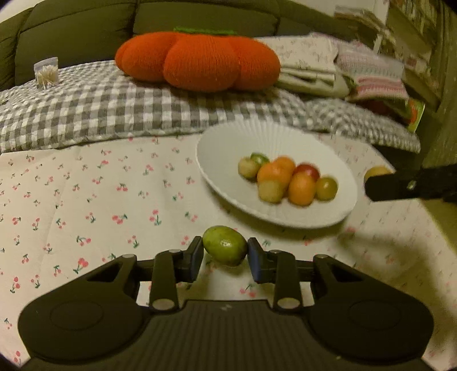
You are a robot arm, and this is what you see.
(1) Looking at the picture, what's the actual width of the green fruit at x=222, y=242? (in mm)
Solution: About 34mm.
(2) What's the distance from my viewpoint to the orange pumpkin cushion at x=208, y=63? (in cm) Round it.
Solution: About 30cm.
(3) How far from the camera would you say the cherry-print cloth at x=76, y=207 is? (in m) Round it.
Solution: About 0.20m.
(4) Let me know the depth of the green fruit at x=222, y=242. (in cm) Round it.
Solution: About 15cm.
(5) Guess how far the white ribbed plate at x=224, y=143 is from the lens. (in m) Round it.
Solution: About 0.29m.
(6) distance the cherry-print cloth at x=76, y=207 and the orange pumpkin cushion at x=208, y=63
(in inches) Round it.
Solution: About 11in.
